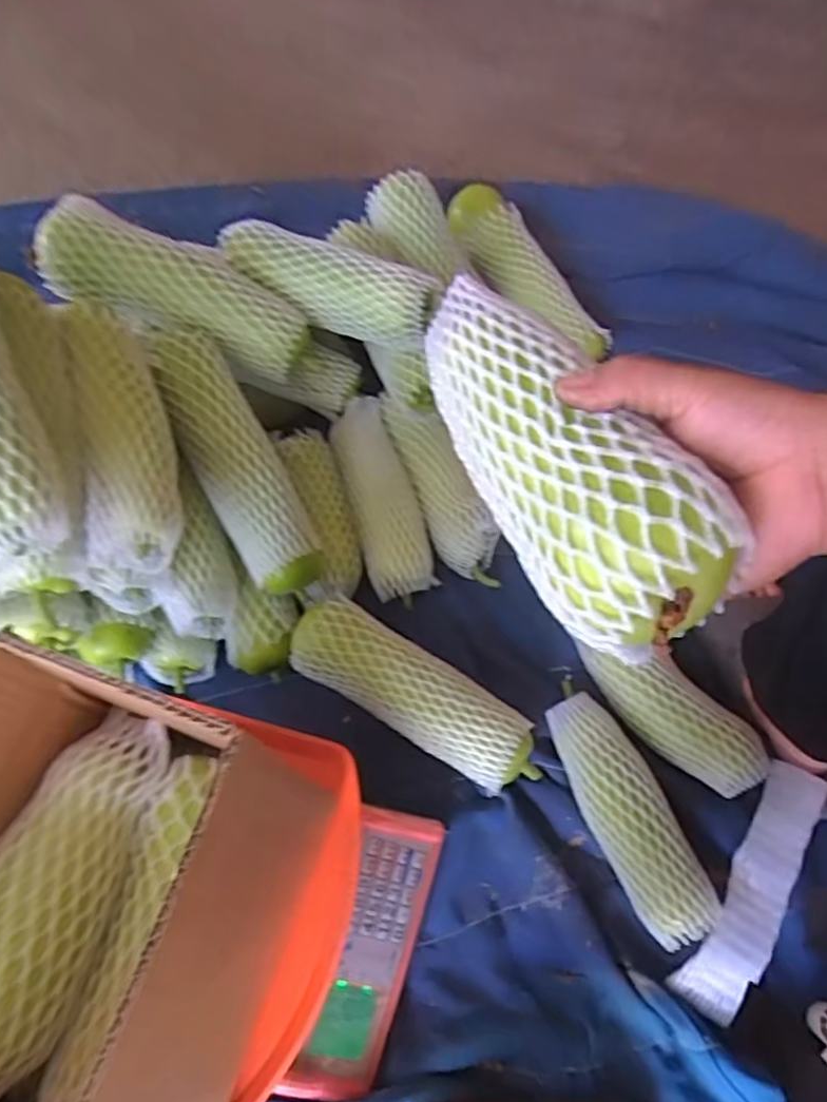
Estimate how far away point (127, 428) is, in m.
0.525
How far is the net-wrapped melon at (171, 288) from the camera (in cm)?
62.2
